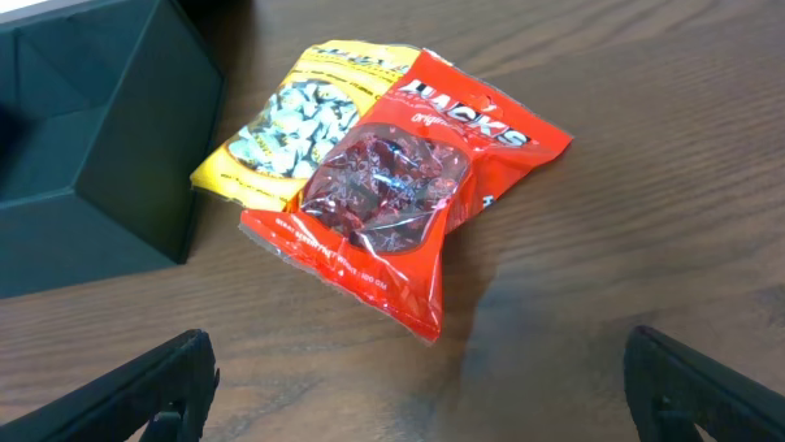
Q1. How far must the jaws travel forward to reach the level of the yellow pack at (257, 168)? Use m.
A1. Counting only the direction the gripper points, the yellow pack at (257, 168) is ahead of the jaw tips by 0.169 m.

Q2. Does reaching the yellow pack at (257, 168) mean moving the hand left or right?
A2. From the hand's current position, the yellow pack at (257, 168) is to the left.

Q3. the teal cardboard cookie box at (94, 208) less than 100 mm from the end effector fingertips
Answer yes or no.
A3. No

